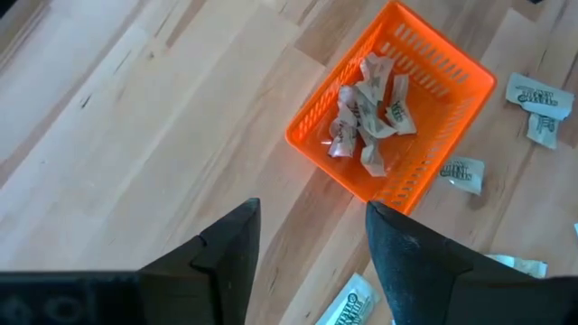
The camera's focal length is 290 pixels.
The orange bin seen at (452, 84) — how far ahead of the fingertips along the approach axis? (Unit: cm) No need to be exact. Tell me briefly.
Around 18cm forward.
Should the jaws be shifted right to match up with the orange bin seen at (452, 84)? (Y/N)
Y.
Which direction, up or down in its own view, must the hand go to point right at the orange bin seen at (452, 84)? Tell me briefly.
Direction: up.
